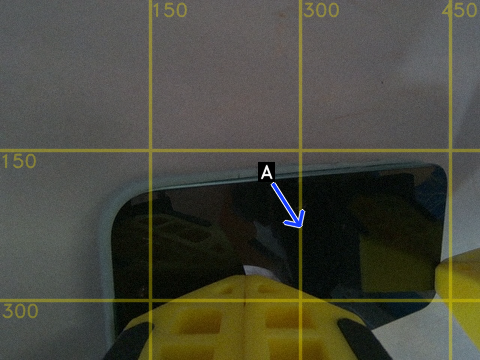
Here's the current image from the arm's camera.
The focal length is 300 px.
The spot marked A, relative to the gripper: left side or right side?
right
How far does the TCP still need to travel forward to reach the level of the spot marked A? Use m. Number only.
0.019
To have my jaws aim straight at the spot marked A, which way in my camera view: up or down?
up
